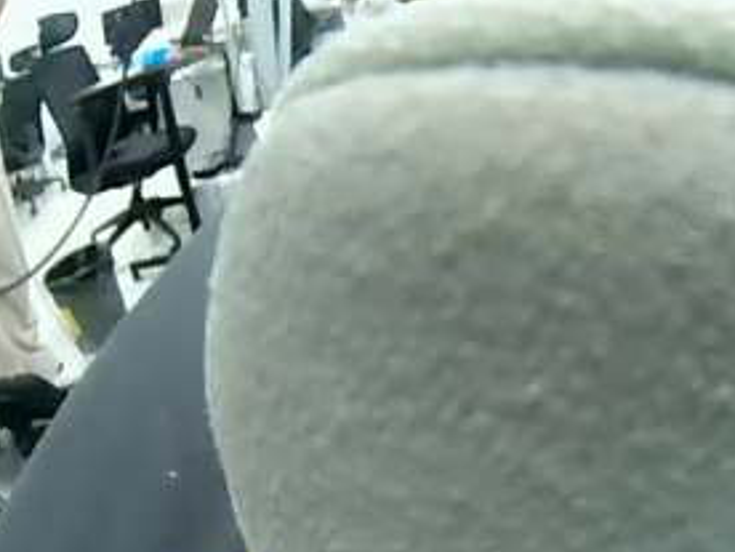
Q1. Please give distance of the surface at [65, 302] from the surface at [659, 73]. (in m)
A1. ~1.871 metres

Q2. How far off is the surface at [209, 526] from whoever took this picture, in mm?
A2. I'd estimate 146 millimetres.

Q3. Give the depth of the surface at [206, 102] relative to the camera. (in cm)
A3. About 248.9 centimetres from the camera.

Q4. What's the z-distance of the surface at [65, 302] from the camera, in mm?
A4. Looks like 1616 millimetres.

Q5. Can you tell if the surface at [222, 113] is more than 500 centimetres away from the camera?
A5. No

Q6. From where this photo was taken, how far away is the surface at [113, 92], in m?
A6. I'd say 1.773 metres.

